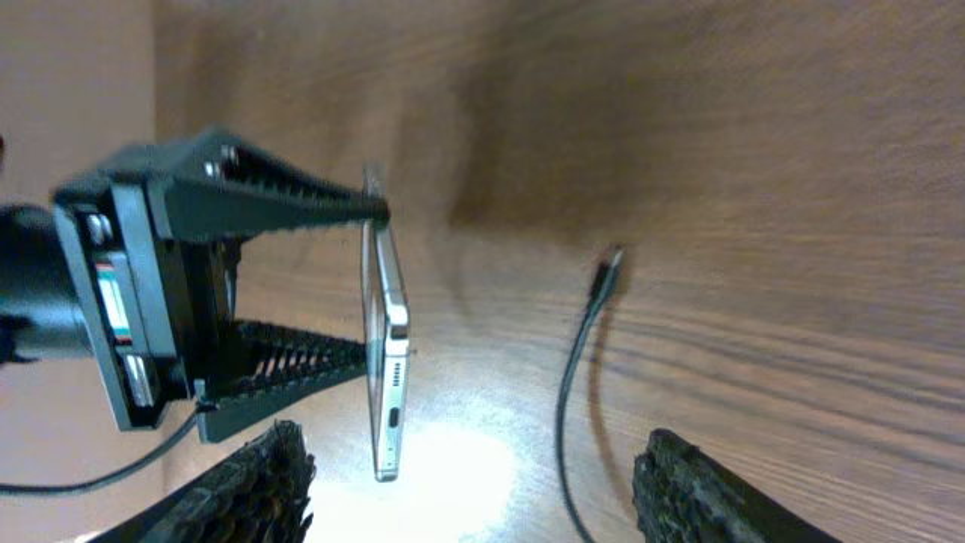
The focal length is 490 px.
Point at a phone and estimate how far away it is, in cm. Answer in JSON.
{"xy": [383, 293], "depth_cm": 15.2}
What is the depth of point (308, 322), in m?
0.435
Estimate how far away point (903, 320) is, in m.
0.161
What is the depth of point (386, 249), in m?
0.175
